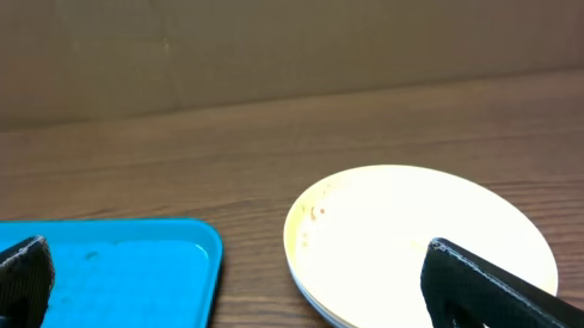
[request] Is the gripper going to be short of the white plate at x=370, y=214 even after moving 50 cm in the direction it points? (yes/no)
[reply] No
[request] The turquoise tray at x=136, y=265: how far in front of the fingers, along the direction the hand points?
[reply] 7.4 in
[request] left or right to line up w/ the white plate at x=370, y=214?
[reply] Right
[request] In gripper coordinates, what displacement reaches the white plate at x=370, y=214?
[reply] Right by 4.7 in, down by 5.9 in and forward by 8.1 in
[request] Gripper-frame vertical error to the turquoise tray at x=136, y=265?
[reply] Down by 7.7 in
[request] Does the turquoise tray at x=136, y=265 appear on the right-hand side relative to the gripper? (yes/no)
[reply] No
